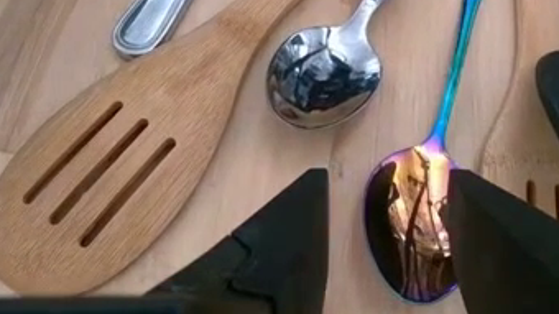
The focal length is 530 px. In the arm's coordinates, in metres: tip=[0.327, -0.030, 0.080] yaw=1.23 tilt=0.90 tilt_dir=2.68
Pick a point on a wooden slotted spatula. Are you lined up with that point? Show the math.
Wooden slotted spatula: at (140, 150)
Spot straight below the gripper: (339, 286)
Error right in the picture ≈ -0.071 m
Error up in the picture ≈ 0.042 m
Picture right, in the arm's axes = (cos(yaw), sin(yaw)) = (cos(1.23), sin(1.23)) = (0.334, 0.942)
Picture up, in the arm's axes = (-sin(yaw), cos(yaw)) = (-0.942, 0.334)
Move = error right * picture right + error up * picture up = -0.071 * (0.334, 0.942) + 0.042 * (-0.942, 0.334) = (-0.063, -0.053) m
Goal = tip + move = (0.327, -0.030) + (-0.063, -0.053) = (0.264, -0.083) m
Length of the move = sqrt((-0.063)^2 + (-0.053)^2) = 0.082 m
Lined up (within 0.02 m)? 0.082 >= 0.02, so no
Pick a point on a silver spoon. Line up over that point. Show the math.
Silver spoon: at (331, 76)
Spot straight below the gripper: (339, 286)
Error right in the picture ≈ -0.006 m
Error up in the picture ≈ 0.069 m
Picture right, in the arm's axes = (cos(yaw), sin(yaw)) = (cos(1.23), sin(1.23)) = (0.334, 0.942)
Picture up, in the arm's axes = (-sin(yaw), cos(yaw)) = (-0.942, 0.334)
Move = error right * picture right + error up * picture up = -0.006 * (0.334, 0.942) + 0.069 * (-0.942, 0.334) = (-0.067, 0.017) m
Goal = tip + move = (0.327, -0.030) + (-0.067, 0.017) = (0.260, -0.013) m
Length of the move = sqrt((-0.067)^2 + 0.017^2) = 0.069 m
Already lined up (within 0.02 m)? 0.069 >= 0.02, so no
